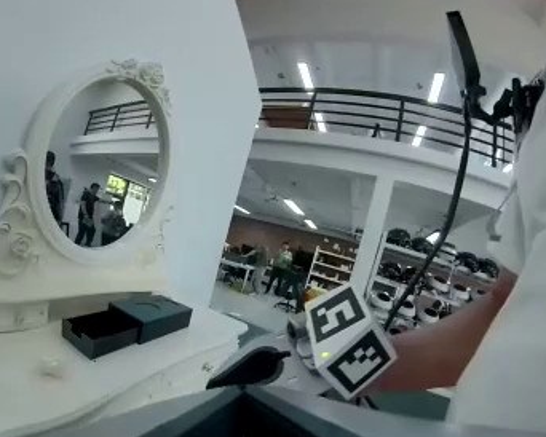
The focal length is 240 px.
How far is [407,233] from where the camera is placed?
10.213ft

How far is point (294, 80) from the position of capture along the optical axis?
4775 millimetres

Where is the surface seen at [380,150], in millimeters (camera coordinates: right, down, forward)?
(1406, -914, 3154)

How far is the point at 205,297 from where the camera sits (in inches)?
63.06

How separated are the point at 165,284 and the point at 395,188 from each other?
10.703 ft

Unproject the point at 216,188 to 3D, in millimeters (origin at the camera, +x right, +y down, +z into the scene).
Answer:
(-345, -190, 1484)

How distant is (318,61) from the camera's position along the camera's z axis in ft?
14.115

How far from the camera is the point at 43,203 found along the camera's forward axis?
501 millimetres

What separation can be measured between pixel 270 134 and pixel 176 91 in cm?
274.2

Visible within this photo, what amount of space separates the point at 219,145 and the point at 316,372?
138.6 cm

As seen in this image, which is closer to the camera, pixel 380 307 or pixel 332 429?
pixel 332 429

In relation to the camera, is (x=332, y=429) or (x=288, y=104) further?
(x=288, y=104)

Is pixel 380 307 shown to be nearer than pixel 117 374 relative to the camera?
No

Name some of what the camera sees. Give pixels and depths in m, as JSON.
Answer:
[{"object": "railed mezzanine", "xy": [388, 115], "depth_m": 3.875}]

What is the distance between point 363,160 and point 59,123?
3324mm

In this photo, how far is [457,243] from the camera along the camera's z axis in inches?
122.03

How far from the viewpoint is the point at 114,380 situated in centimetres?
37.5

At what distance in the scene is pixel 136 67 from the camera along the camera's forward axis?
73.9cm
